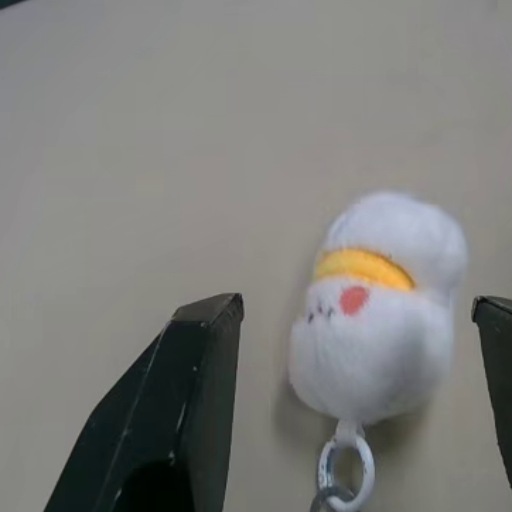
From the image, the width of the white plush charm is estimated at 3.8 cm.
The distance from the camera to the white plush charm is 13.0 cm.
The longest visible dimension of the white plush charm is 6.6 cm.
